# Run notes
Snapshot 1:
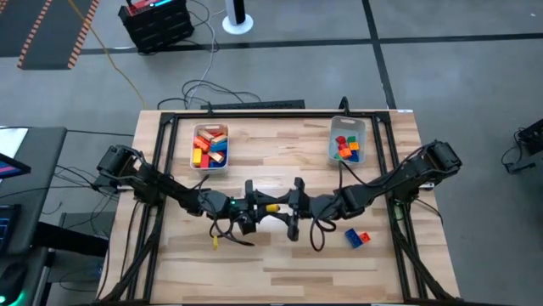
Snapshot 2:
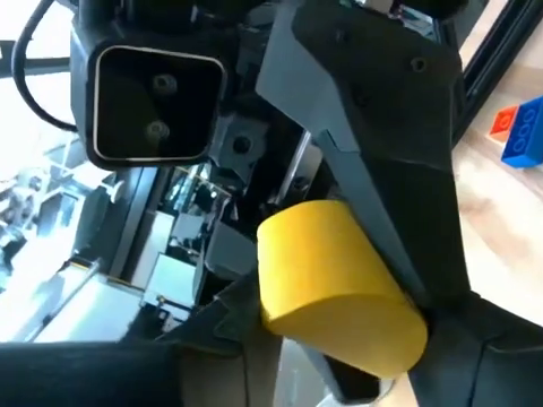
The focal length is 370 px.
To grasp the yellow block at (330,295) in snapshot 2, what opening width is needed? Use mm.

The yellow block at (330,295) in snapshot 2: about 26mm.

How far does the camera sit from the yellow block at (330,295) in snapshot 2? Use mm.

Around 66mm.

